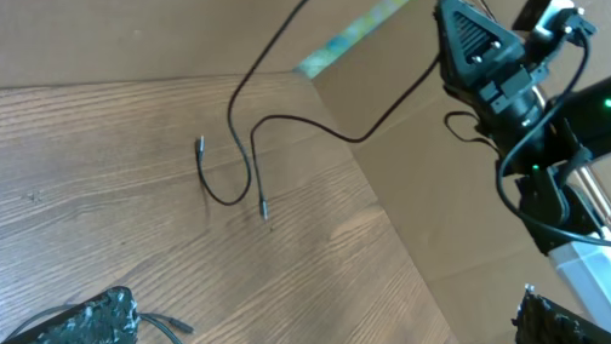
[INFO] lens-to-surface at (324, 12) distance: 75.4 centimeters
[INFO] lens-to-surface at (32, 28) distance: 42.4 centimeters
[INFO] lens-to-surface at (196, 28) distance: 58.1 centimeters
